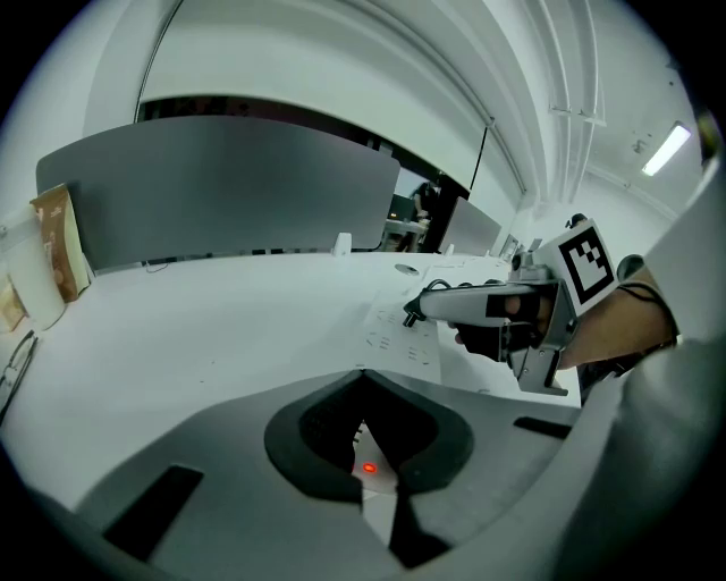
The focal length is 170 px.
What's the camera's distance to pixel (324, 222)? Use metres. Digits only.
0.351
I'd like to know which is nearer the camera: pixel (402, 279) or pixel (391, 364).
pixel (391, 364)
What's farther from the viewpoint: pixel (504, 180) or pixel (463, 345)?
pixel (504, 180)
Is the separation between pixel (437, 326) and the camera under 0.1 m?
No
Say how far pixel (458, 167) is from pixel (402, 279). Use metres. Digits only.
1.023
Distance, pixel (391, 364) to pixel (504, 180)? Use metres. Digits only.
2.133
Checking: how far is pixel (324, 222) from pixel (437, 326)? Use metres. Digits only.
0.297
